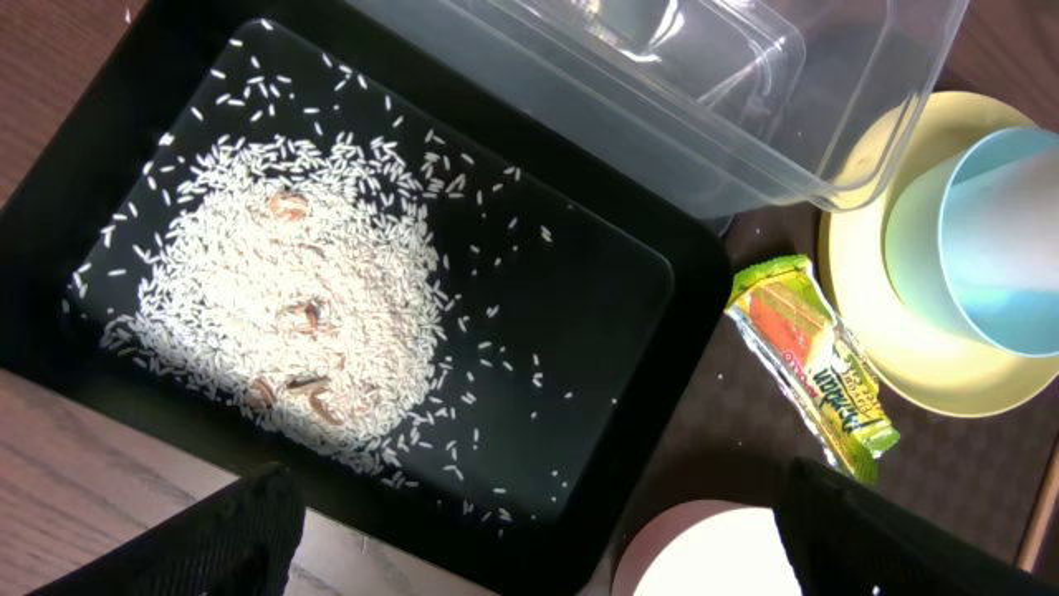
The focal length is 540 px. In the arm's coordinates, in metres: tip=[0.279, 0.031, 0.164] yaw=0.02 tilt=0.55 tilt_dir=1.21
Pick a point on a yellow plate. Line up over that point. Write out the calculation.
Yellow plate: pixel (953, 374)
Going straight down, the gripper lands at: (452, 384)
Gap right in the image ≈ 0.294 m
Gap up in the image ≈ 0.003 m
Image right, in the arm's axes = (cos(yaw), sin(yaw)) = (cos(0.02), sin(0.02)) = (1.000, 0.020)
Image up, in the arm's axes = (-sin(yaw), cos(yaw)) = (-0.020, 1.000)
Move = gap right × image right + gap up × image up = 0.294 × (1.000, 0.020) + 0.003 × (-0.020, 1.000) = (0.294, 0.009) m
New position = tip + move = (0.279, 0.031) + (0.294, 0.009) = (0.573, 0.040) m
Length of the move = √(0.294² + 0.009²) = 0.294 m
Lined up already (within 0.02 m)? 0.294 ≥ 0.02, so no
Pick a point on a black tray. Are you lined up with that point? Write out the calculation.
Black tray: pixel (613, 295)
Going straight down, the gripper lands at: (452, 384)
Gap right in the image ≈ 0.082 m
Gap up in the image ≈ 0.045 m
Image right, in the arm's axes = (cos(yaw), sin(yaw)) = (cos(0.02), sin(0.02)) = (1.000, 0.020)
Image up, in the arm's axes = (-sin(yaw), cos(yaw)) = (-0.020, 1.000)
Move = gap right × image right + gap up × image up = 0.082 × (1.000, 0.020) + 0.045 × (-0.020, 1.000) = (0.081, 0.047) m
New position = tip + move = (0.279, 0.031) + (0.081, 0.047) = (0.360, 0.078) m
Length of the move = √(0.081² + 0.047²) = 0.094 m
Lined up (within 0.02 m)? 0.094 ≥ 0.02, so no
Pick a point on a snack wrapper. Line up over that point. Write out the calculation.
Snack wrapper: pixel (796, 333)
Going straight down, the gripper lands at: (452, 384)
Gap right in the image ≈ 0.187 m
Gap up in the image ≈ 0.026 m
Image right, in the arm's axes = (cos(yaw), sin(yaw)) = (cos(0.02), sin(0.02)) = (1.000, 0.020)
Image up, in the arm's axes = (-sin(yaw), cos(yaw)) = (-0.020, 1.000)
Move = gap right × image right + gap up × image up = 0.187 × (1.000, 0.020) + 0.026 × (-0.020, 1.000) = (0.186, 0.030) m
New position = tip + move = (0.279, 0.031) + (0.186, 0.030) = (0.465, 0.061) m
Length of the move = √(0.186² + 0.030²) = 0.188 m
Lined up already (within 0.02 m)? 0.188 ≥ 0.02, so no
